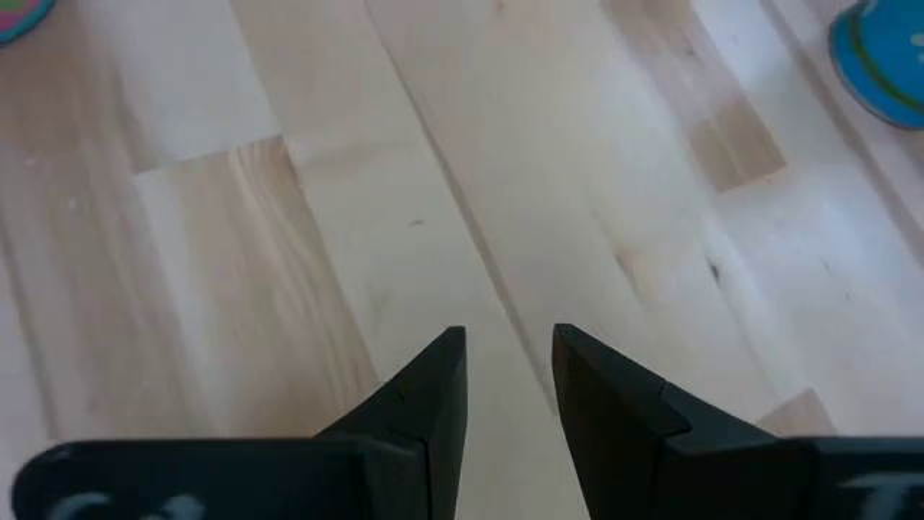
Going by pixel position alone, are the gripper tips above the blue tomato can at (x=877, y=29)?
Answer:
No.
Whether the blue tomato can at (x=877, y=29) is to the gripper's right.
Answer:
Yes.
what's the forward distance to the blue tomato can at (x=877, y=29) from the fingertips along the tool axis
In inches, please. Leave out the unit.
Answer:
4.5
